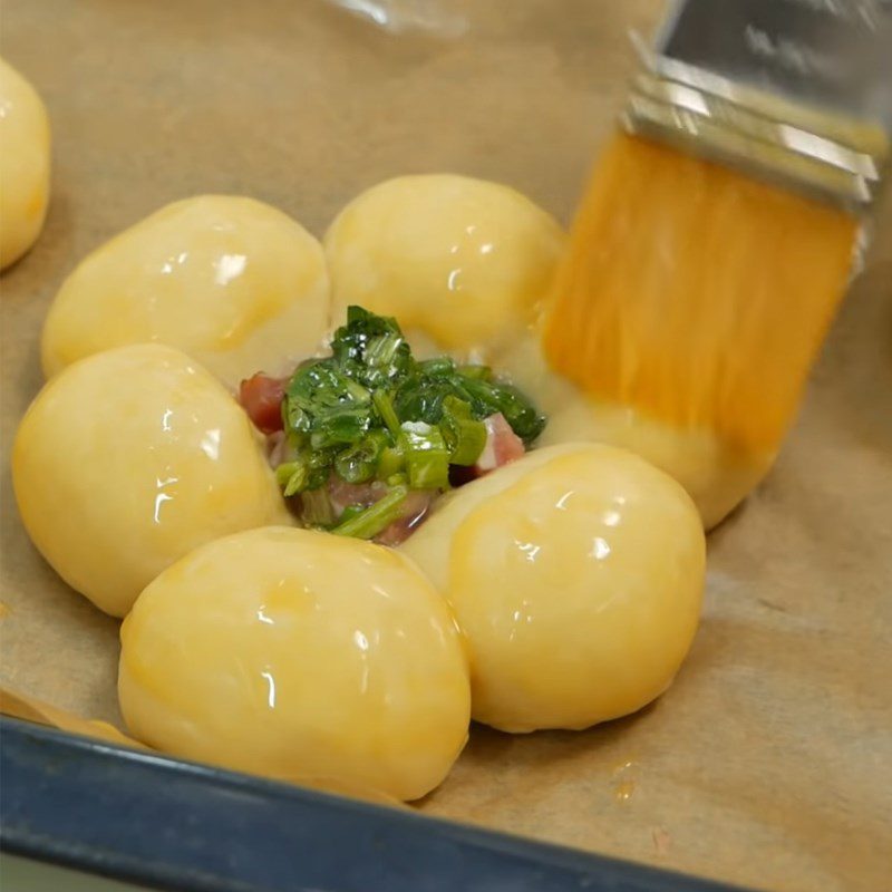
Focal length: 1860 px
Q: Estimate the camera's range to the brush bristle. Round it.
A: 0.29 m
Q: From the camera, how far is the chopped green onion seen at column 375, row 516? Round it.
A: 0.29 m
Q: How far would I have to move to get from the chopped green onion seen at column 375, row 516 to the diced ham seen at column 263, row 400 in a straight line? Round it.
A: 0.03 m
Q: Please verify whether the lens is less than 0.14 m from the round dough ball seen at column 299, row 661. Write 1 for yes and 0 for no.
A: 0
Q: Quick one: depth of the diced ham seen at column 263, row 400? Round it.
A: 0.30 m
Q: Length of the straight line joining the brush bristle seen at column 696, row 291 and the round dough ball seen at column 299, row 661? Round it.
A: 0.09 m
